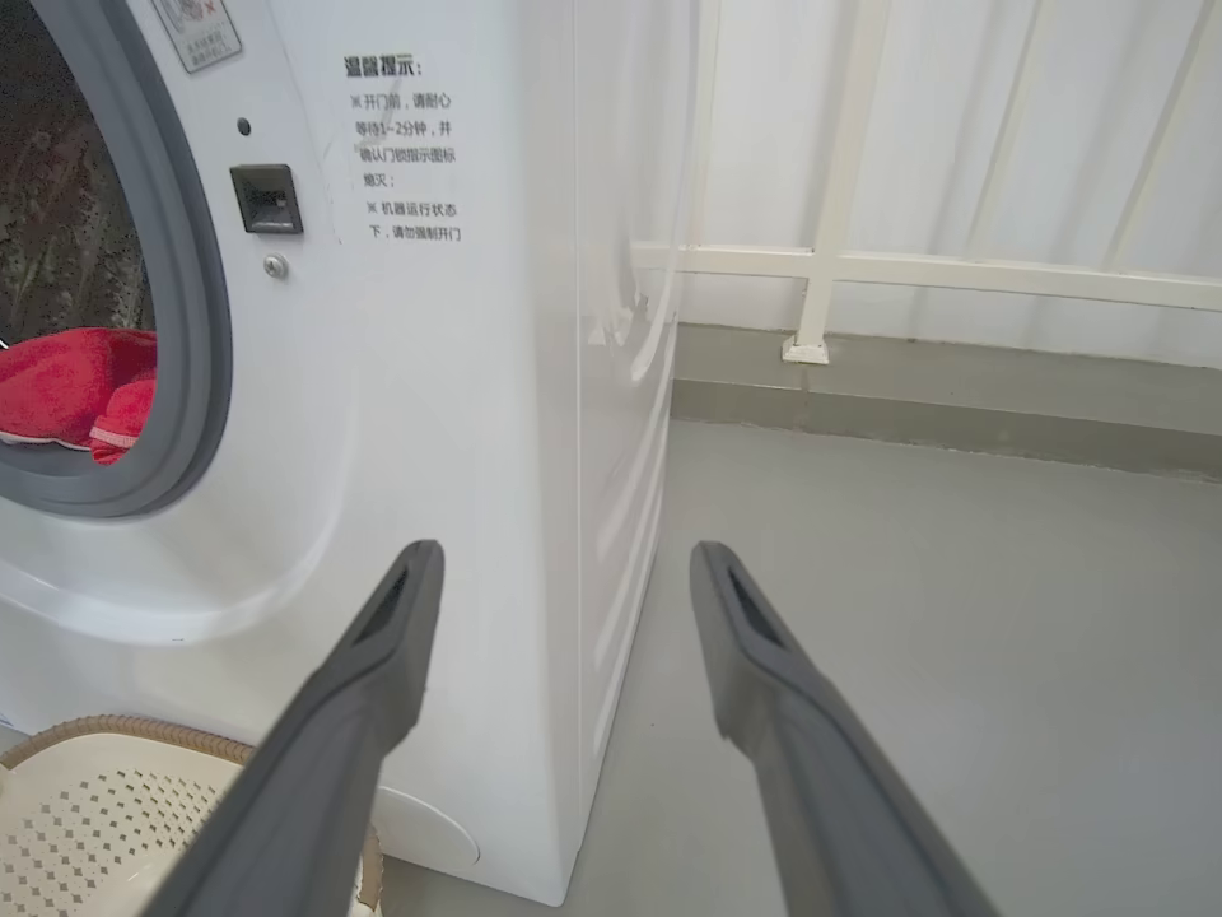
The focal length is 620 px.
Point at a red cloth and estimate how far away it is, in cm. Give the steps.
Position in the image: (52, 380)
Edges: (57, 443), (68, 330)
Apparent span = √((68 - 57)² + (443 - 330)²) = 114 px
True span ≈ 7.0 cm
Depth = focal length · true span / apparent span = 620 · 7.0 / 114 = 38.1 cm
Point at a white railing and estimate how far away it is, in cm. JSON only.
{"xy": [828, 265], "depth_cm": 100.0}
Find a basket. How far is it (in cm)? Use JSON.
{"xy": [108, 785], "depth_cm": 45.3}
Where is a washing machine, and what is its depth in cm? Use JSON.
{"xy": [346, 186], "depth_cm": 18.1}
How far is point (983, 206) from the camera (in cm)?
92.5
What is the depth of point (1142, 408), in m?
0.90
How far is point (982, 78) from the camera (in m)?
0.88
